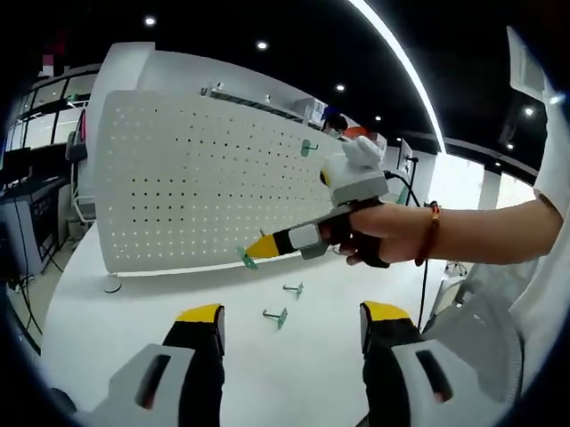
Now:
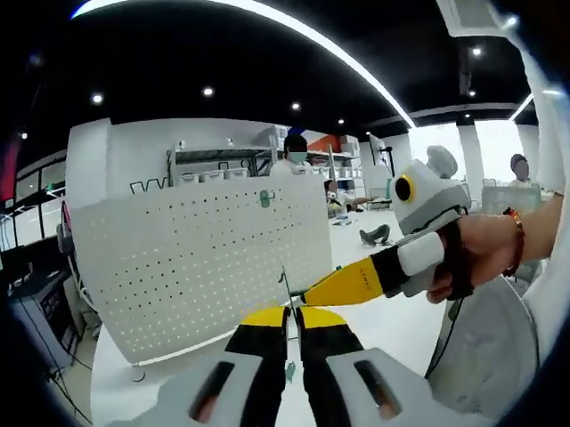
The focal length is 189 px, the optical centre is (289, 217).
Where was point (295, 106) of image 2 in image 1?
[340, 87]
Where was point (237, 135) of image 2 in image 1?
[274, 96]
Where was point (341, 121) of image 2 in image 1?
[378, 118]
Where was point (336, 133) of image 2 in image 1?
[368, 128]
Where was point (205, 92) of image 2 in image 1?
[259, 44]
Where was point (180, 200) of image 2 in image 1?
[230, 116]
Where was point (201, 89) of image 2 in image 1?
[256, 41]
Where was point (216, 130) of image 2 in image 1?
[257, 84]
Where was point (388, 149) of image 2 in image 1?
[414, 160]
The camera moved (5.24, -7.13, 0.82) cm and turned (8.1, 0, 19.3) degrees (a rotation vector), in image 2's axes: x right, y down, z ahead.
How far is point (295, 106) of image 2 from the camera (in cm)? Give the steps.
In image 1: (340, 87)
Lens distortion: too large to triangulate
Depth ≈ 336.8 cm
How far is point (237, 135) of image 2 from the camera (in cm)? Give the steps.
In image 1: (274, 96)
Lens distortion: too large to triangulate
Depth ≈ 302.6 cm
